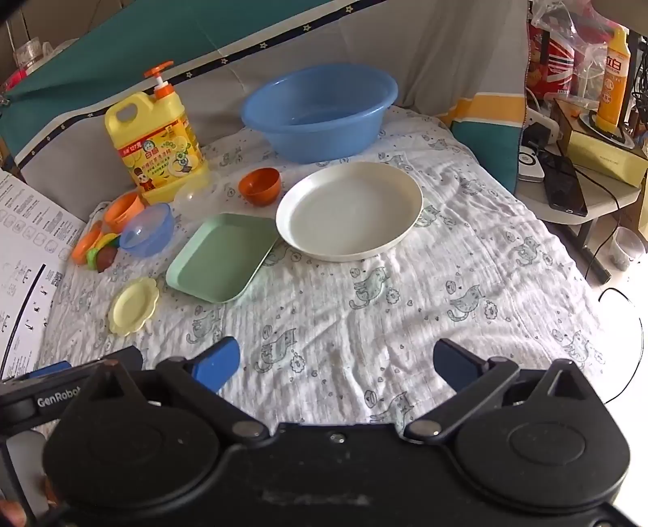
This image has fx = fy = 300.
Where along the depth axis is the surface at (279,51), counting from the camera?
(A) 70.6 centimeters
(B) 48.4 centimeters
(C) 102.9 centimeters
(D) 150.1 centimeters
B
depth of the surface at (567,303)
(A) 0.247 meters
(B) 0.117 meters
A
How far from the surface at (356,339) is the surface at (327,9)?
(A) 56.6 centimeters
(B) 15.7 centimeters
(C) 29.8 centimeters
A
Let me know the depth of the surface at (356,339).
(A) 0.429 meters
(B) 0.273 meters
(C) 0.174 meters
B
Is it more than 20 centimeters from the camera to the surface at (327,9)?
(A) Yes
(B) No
A
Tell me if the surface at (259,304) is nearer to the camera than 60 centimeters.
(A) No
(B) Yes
B
